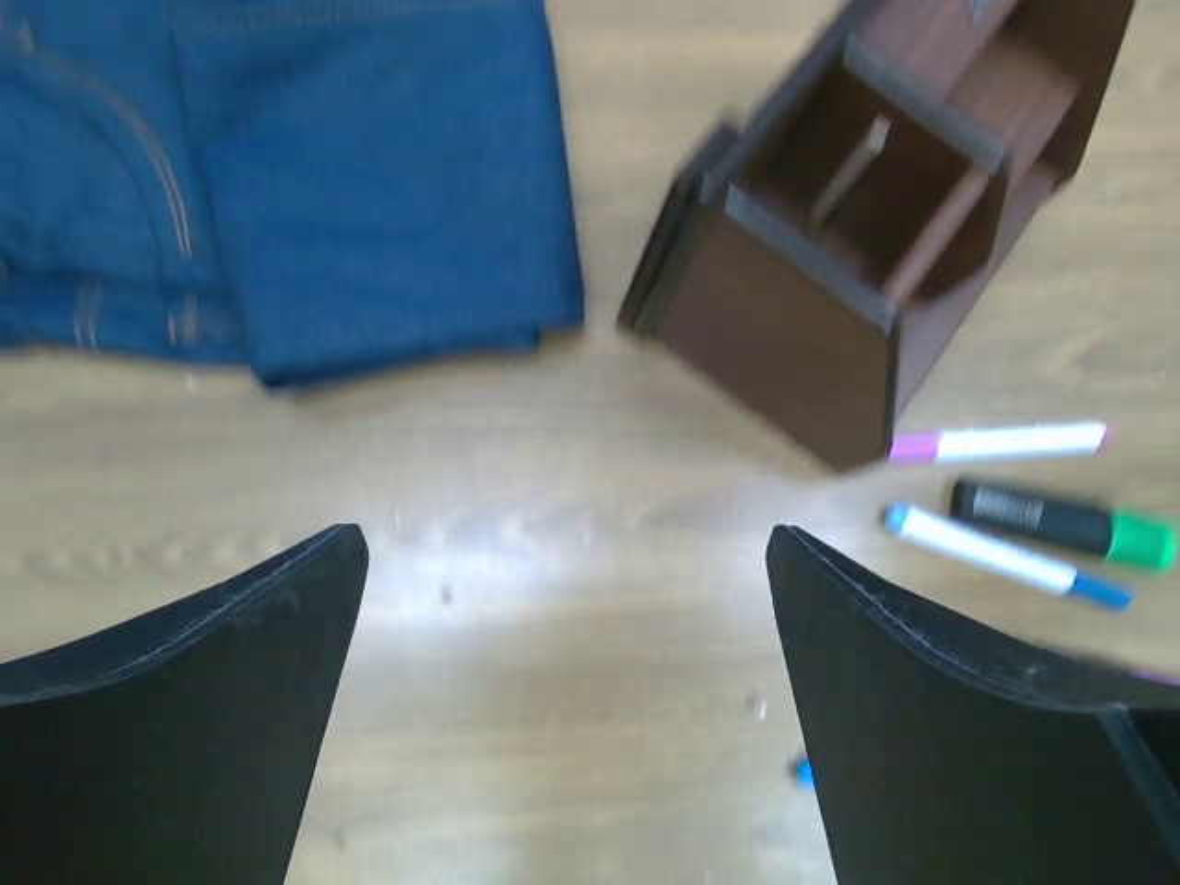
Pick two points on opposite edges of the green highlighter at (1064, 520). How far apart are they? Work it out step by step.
Actual size ≈ 2.5 cm
Opposite edges: (1059, 546), (1070, 498)
Size in pixels = √((1070 − 1059)² + (546 − 498)²) = 49 px
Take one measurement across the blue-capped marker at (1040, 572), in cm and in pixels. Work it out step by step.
Actual size ≈ 12.7 cm
Opposite edges: (885, 513), (1128, 605)
Size in pixels = √((1128 − 885)² + (605 − 513)²) = 260 px
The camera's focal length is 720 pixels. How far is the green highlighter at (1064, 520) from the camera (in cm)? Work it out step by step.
Distance from the camera = focal length × actual size / size in pixels = 720 × 2.5 / 49 = 36.7 cm
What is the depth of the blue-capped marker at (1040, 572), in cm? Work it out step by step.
Distance from the camera = focal length × actual size / size in pixels = 720 × 12.7 / 260 = 35.2 cm
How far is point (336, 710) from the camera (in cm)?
32.4
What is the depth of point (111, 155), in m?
0.353
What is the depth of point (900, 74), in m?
0.259
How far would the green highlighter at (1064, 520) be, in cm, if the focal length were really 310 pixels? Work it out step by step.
Distance from the camera = focal length × actual size / size in pixels = 310 × 2.5 / 49 = 15.8 cm
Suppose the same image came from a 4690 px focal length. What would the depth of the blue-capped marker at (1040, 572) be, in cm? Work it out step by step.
Distance from the camera = focal length × actual size / size in pixels = 4690 × 12.7 / 260 = 229.1 cm
